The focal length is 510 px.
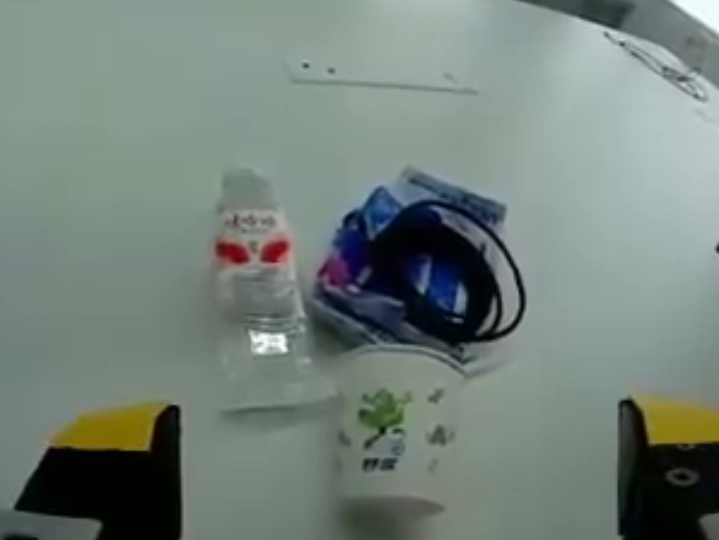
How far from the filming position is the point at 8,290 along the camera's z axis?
0.903ft

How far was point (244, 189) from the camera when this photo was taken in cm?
34.8

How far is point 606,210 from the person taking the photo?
0.568 meters

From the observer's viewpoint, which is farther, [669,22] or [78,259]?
[669,22]

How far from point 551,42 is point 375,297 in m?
1.046

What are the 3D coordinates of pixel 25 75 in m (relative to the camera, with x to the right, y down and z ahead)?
(-0.356, -0.183, 0.419)

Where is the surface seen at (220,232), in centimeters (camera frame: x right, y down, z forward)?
(-8.5, -2.1, 30.5)

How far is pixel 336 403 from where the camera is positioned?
0.306 m

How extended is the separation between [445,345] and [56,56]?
1.640 feet

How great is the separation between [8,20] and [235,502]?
24.36 inches

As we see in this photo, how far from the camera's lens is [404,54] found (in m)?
0.715

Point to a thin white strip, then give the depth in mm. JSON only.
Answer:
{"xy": [387, 75], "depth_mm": 644}

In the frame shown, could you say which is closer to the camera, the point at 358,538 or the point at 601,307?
the point at 358,538

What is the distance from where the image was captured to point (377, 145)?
1.692 feet

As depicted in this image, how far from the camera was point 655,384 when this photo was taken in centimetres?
38.6

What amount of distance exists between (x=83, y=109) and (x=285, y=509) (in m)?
0.387

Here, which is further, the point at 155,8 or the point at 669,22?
the point at 669,22

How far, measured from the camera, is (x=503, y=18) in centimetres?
109.3

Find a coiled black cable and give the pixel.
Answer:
(449, 266)
